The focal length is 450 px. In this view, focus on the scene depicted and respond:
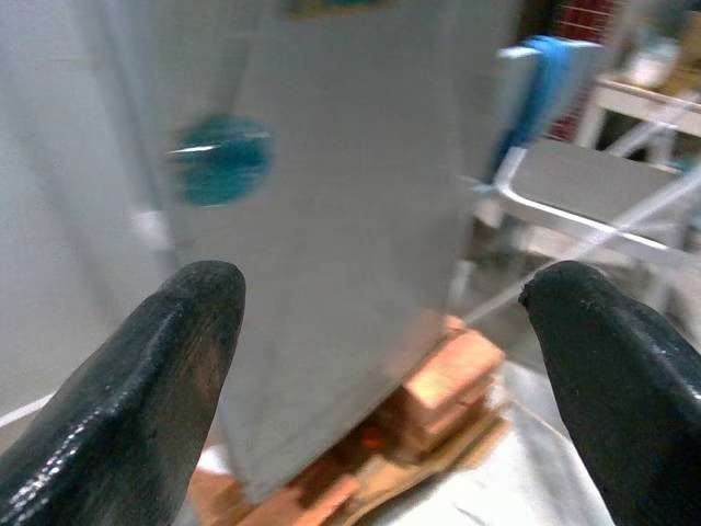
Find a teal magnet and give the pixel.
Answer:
(220, 159)

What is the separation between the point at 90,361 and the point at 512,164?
107.8cm

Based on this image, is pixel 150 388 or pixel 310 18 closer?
pixel 150 388

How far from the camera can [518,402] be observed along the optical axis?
0.969 meters

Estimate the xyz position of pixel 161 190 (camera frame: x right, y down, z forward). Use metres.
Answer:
(-0.120, -0.044, 0.286)

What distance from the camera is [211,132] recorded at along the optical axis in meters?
0.290

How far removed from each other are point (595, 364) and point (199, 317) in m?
0.069

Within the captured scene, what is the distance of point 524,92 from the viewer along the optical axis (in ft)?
3.144

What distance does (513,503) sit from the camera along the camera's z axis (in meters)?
0.809

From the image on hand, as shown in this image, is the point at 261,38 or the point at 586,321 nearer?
the point at 586,321

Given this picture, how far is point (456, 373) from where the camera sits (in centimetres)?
80.2

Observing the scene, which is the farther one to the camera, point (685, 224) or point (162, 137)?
point (685, 224)

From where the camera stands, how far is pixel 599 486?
80 millimetres

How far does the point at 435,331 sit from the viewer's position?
77.9 centimetres

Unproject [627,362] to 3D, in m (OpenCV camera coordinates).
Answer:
(0.043, 0.016, 0.070)

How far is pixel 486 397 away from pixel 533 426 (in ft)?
0.574

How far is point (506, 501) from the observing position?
810mm
